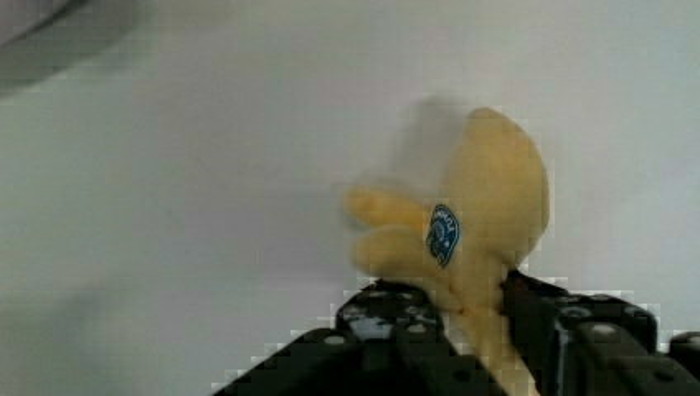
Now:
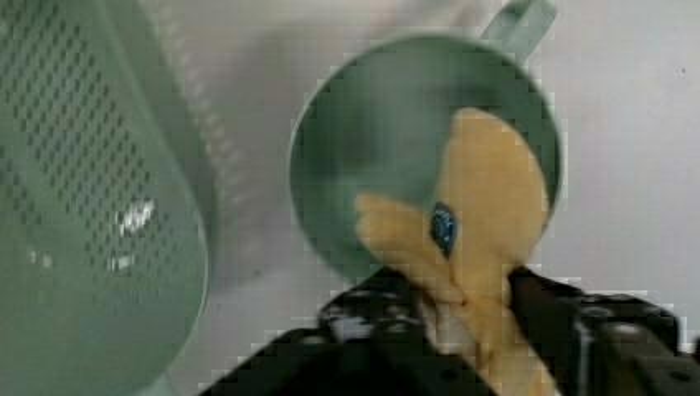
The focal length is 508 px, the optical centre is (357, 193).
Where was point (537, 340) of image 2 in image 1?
on the gripper
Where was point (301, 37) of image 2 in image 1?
out of view
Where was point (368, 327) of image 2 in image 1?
on the gripper
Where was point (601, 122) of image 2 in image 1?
out of view
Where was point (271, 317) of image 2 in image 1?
out of view
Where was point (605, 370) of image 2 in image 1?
on the gripper
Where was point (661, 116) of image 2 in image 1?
out of view
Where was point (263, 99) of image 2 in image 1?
out of view
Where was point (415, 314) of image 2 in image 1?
on the gripper
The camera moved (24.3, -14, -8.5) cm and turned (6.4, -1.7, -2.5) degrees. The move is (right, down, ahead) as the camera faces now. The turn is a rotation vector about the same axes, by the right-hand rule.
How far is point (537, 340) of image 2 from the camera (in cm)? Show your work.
In image 1: it moves with the camera, so can't triangulate
Estimated depth ~ 15.2 cm
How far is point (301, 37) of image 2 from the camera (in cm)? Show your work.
In image 1: out of view, so can't triangulate
Estimated depth ~ 31.9 cm
